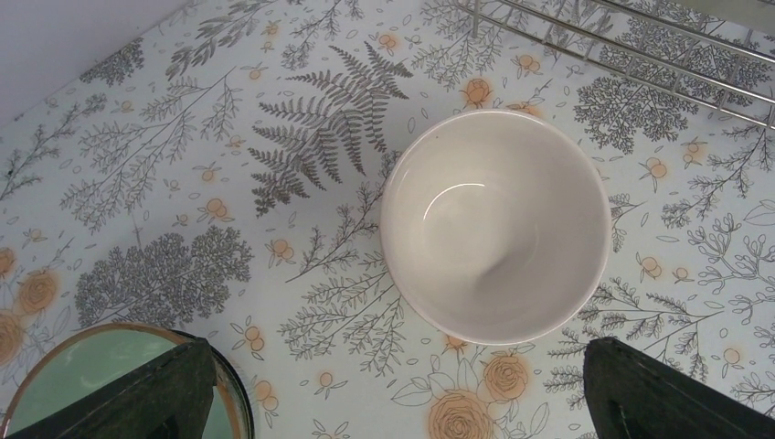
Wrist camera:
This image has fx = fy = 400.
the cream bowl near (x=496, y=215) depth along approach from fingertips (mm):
152
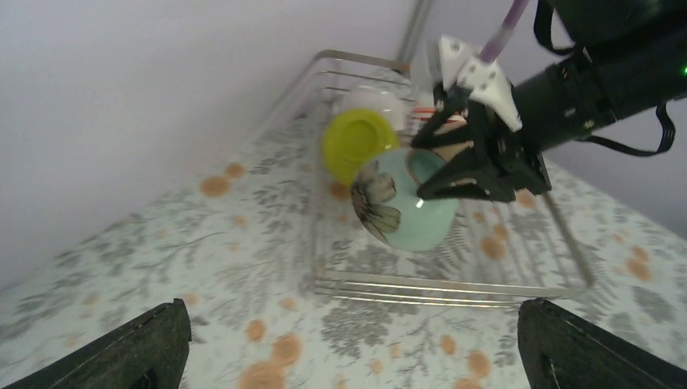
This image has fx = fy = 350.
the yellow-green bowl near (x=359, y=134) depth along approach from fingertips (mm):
376
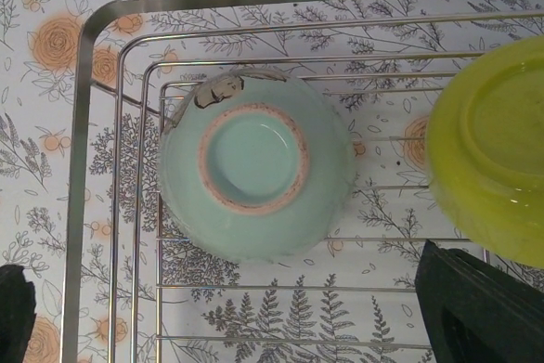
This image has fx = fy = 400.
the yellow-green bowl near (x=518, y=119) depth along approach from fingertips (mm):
90
